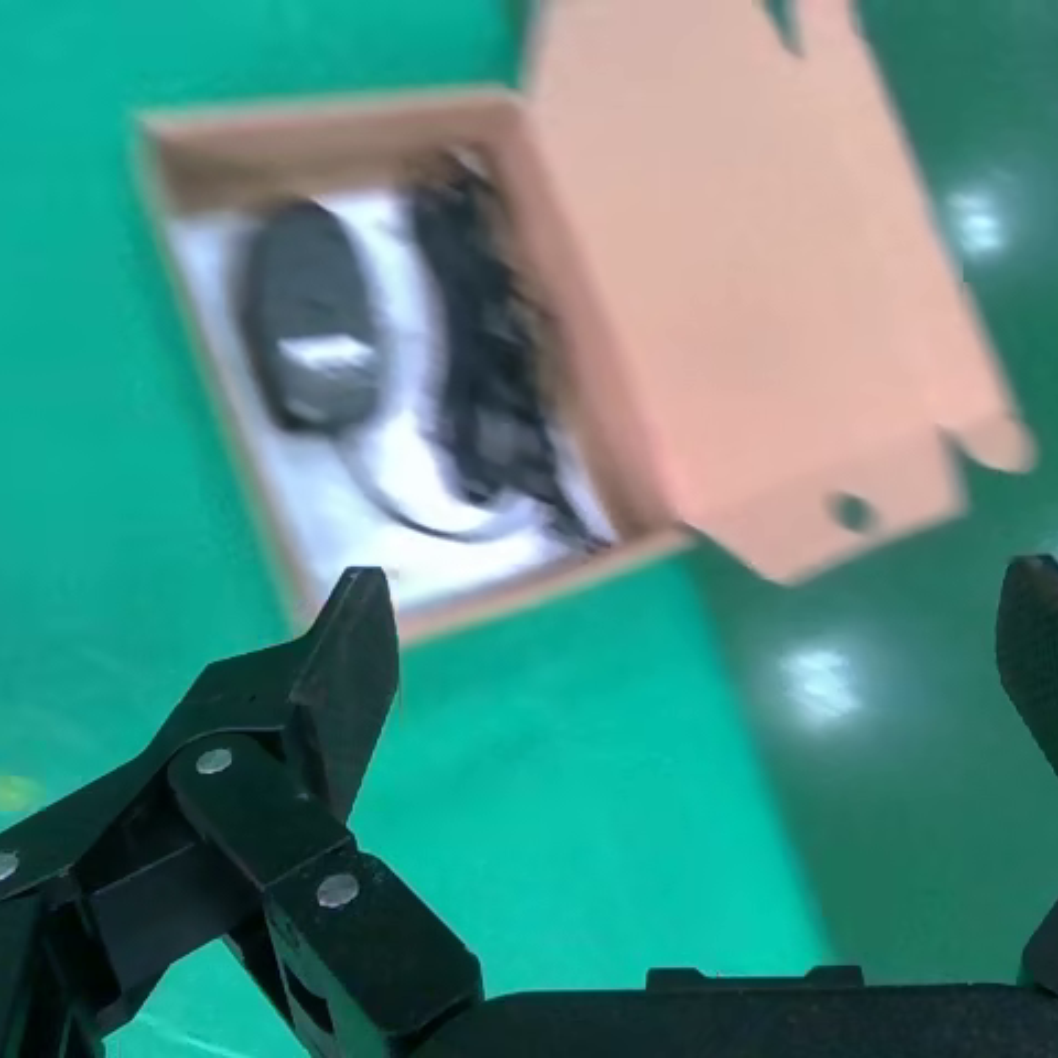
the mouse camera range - 448 mm
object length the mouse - 111 mm
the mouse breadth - 60 mm
